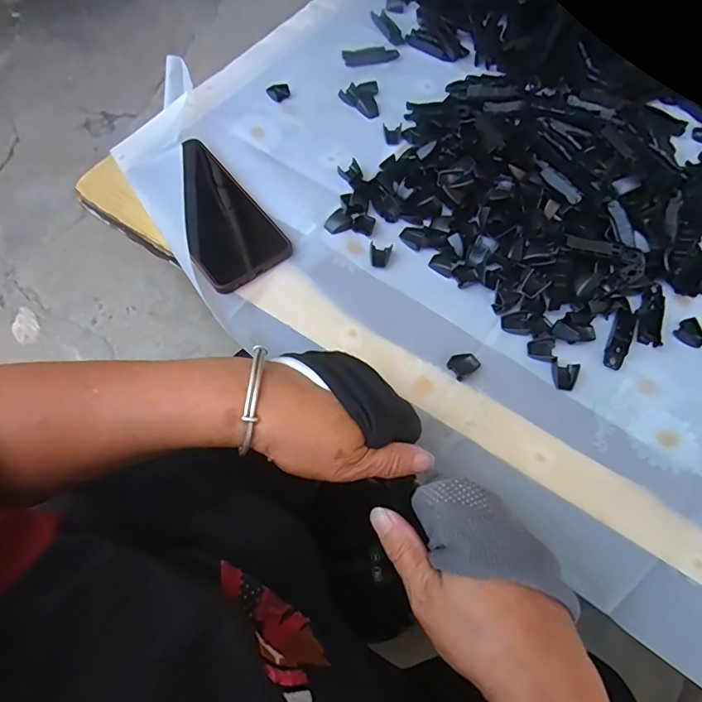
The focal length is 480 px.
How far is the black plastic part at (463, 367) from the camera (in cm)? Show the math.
Edges: (452, 373), (474, 355)
Physical span: about 2.2 cm
Span in the image = sqrt((474 - 452)^2 + (373 - 355)^2) = 28 px
Depth = focal length * physical span / span in the image = 480 * 2.2 / 28 = 37.7 cm
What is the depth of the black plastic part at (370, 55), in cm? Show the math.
Edges: (343, 59), (399, 52)
Physical span: about 6.5 cm
Span in the image = sqrt((399 - 343)^2 + (59 - 52)^2) = 56 px
Depth = focal length * physical span / span in the image = 480 * 6.5 / 56 = 55.7 cm
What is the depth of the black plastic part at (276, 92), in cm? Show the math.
Edges: (266, 92), (290, 92)
Physical span: about 2.6 cm
Span in the image = 290 - 266 = 24 px
Depth = focal length * physical span / span in the image = 480 * 2.6 / 24 = 52.0 cm
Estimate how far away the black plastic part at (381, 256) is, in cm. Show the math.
Edges: (372, 243), (373, 266)
Physical span: about 2.1 cm
Span in the image = sqrt((373 - 372)^2 + (266 - 243)^2) = 23 px
Depth = focal length * physical span / span in the image = 480 * 2.1 / 23 = 43.8 cm
